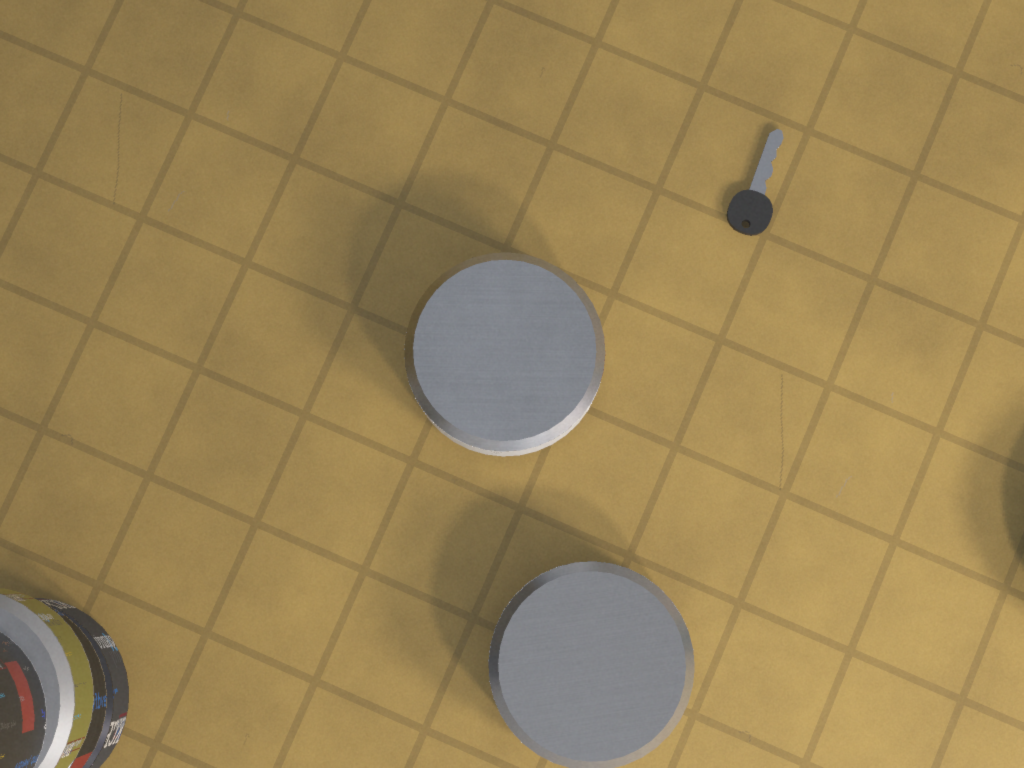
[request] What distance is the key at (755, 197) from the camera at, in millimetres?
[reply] Approximately 702 millimetres.
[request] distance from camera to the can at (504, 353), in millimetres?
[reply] Approximately 663 millimetres.
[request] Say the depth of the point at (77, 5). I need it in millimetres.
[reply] Approximately 718 millimetres.
